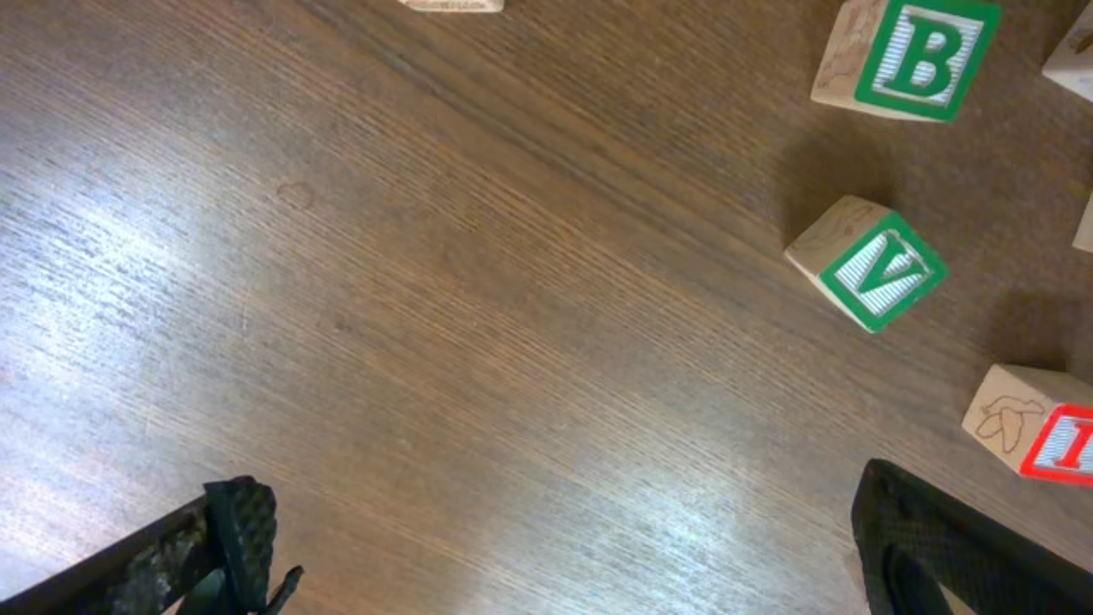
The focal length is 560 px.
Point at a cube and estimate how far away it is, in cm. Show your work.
Location: (859, 253)
Edges: (823, 216), (911, 304)
Apparent size = √((911 − 823)² + (304 − 216)²) = 124 px
Real size ≈ 4.0 cm
Distance from the camera = focal length × real size / apparent size = 560 × 4.0 / 124 = 18.1 cm
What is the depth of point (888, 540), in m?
0.078
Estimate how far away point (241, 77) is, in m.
0.190
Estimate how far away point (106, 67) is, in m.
0.191
